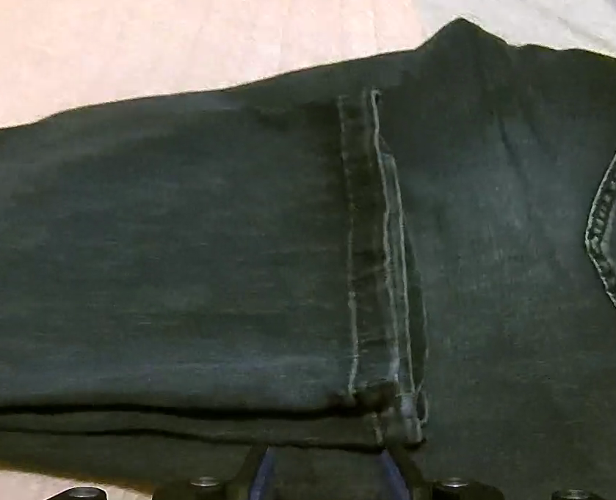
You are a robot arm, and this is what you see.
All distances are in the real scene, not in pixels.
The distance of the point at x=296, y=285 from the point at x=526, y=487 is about 11.8 cm.
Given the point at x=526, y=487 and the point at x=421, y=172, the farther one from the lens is the point at x=421, y=172.
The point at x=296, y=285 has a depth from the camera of 21.8 cm.
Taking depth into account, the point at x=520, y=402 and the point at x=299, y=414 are 8.0 cm apart.
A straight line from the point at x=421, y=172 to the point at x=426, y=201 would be 1.8 cm long.
